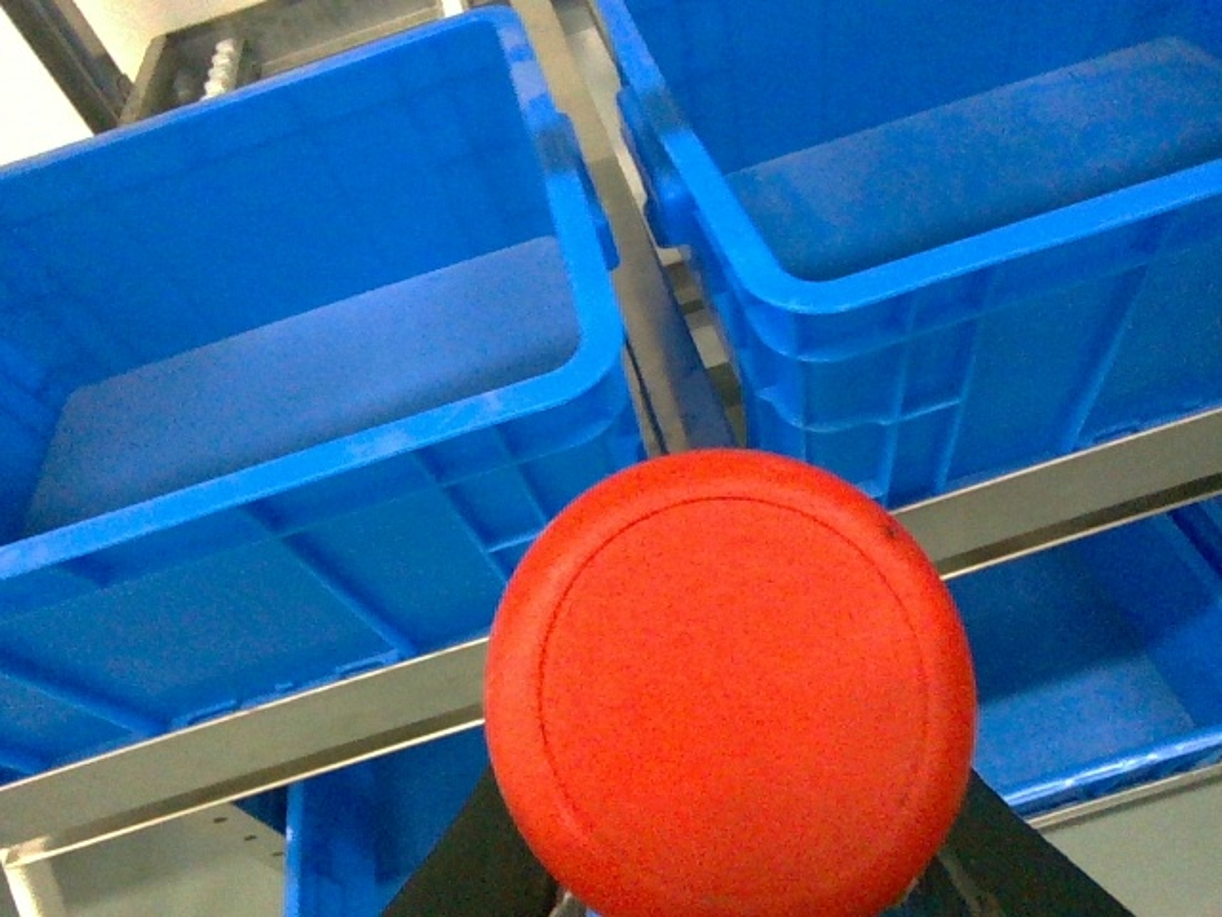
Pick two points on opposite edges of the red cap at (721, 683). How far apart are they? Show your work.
Real size ~ 3.9 cm
Edge pixels: (487, 683), (972, 683)
Size in pixels = 972 - 487 = 485 px
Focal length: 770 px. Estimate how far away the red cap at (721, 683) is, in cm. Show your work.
Distance = focal length * real size / size in pixels = 770 * 3.9 / 485 = 6.2 cm
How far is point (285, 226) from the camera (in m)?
0.509
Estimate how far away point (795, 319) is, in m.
0.254
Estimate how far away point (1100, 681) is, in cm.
78.0
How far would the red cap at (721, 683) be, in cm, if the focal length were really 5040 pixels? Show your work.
Distance = focal length * real size / size in pixels = 5040 * 3.9 / 485 = 40.5 cm
